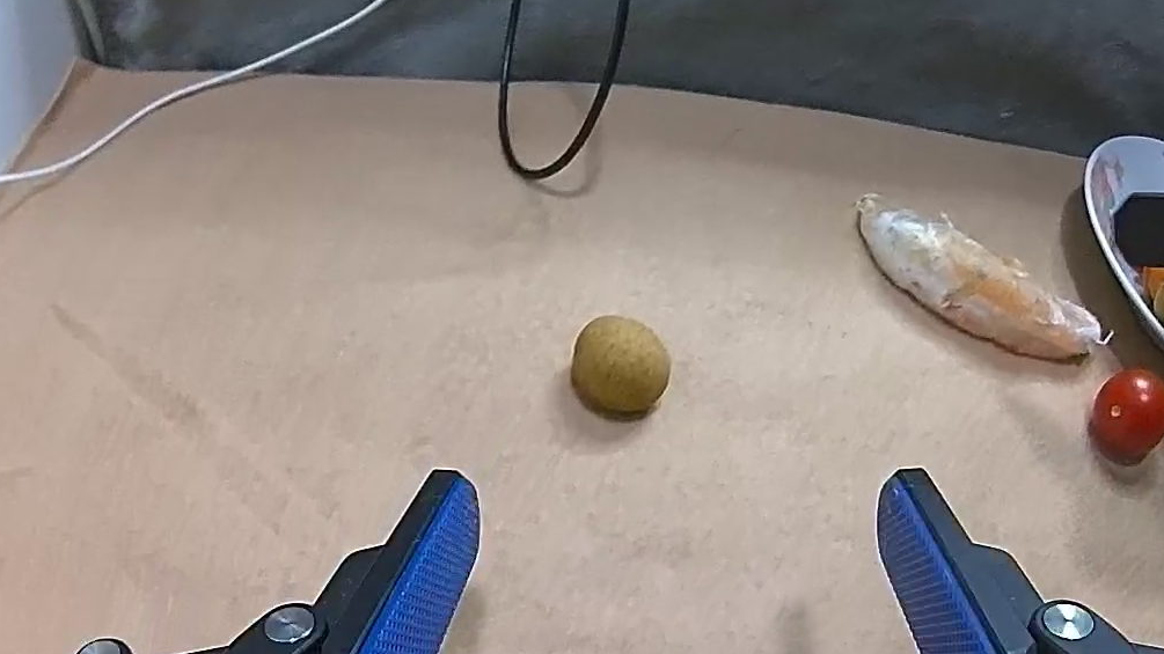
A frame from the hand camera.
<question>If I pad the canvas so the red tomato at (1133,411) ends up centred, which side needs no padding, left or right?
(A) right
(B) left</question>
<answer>(B)</answer>
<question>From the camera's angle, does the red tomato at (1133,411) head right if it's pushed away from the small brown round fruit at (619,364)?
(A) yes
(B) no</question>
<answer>(A)</answer>
